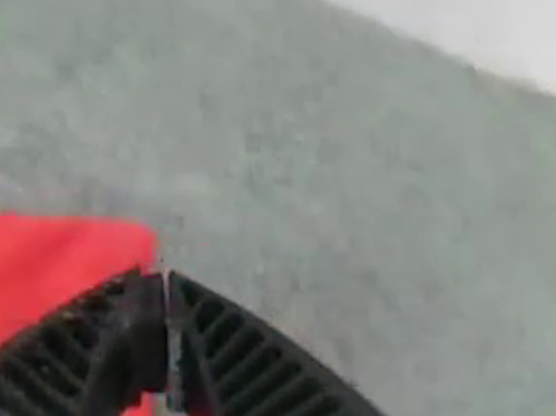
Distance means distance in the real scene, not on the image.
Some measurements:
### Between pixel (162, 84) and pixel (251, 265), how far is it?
approximately 99 mm

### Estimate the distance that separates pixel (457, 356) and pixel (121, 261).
approximately 199 mm

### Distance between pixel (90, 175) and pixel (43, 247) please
approximately 53 mm

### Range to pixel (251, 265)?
approximately 426 mm

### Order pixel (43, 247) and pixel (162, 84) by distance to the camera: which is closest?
pixel (43, 247)

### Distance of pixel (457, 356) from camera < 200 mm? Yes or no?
no

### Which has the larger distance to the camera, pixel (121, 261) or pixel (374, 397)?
pixel (374, 397)

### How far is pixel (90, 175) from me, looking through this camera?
approximately 396 mm

